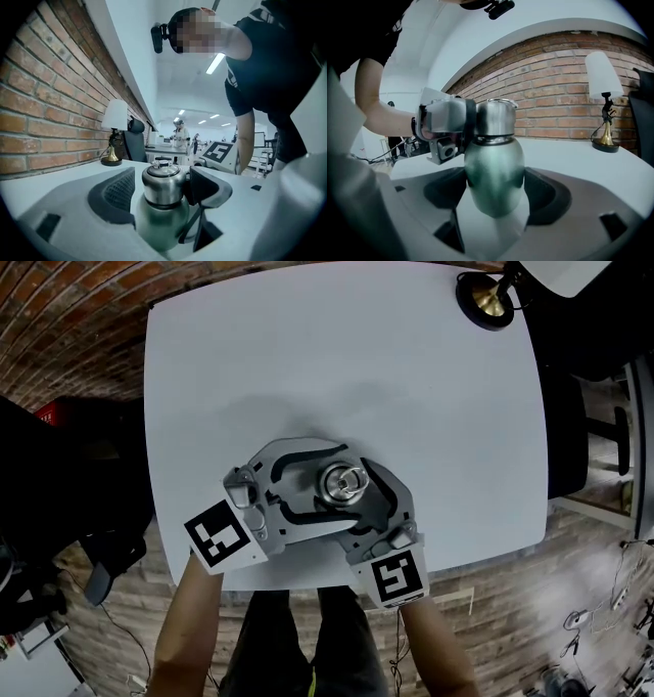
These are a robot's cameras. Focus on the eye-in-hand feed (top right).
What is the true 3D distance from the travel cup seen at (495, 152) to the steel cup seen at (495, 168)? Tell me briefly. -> About 1.4 cm, straight-line.
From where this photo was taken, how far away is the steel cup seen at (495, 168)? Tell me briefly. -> Somewhere near 6.4 cm.
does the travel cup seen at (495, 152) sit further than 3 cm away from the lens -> Yes
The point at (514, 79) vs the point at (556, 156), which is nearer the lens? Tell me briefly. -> Should be the point at (556, 156).
